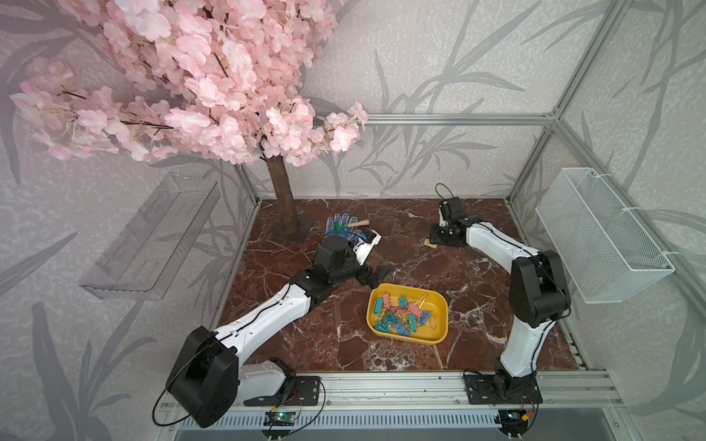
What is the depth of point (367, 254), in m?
0.699
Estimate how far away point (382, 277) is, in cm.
71.0
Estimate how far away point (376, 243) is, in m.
0.702
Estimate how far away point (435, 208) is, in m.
1.202
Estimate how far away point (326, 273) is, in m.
0.617
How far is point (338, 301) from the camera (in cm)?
92.1
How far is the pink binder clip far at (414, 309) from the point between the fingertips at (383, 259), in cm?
22.0
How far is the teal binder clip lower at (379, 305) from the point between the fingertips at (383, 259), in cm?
19.5
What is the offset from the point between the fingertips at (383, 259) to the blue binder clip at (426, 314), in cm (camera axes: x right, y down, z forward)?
14.4, 19.1, 8.9
